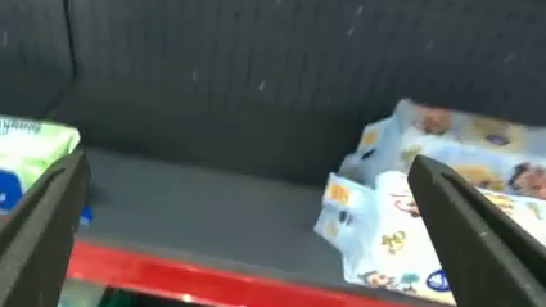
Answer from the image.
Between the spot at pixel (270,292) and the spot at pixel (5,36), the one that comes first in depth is the spot at pixel (270,292).
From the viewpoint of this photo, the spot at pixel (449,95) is 62 centimeters away.
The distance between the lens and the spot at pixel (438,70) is 60 centimeters.
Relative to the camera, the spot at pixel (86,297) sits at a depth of 56 centimeters.
